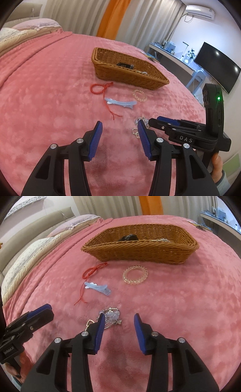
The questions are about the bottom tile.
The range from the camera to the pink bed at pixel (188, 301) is 120 millimetres.
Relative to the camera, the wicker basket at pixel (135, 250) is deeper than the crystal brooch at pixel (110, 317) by 41 millimetres.
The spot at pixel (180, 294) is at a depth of 132 millimetres.
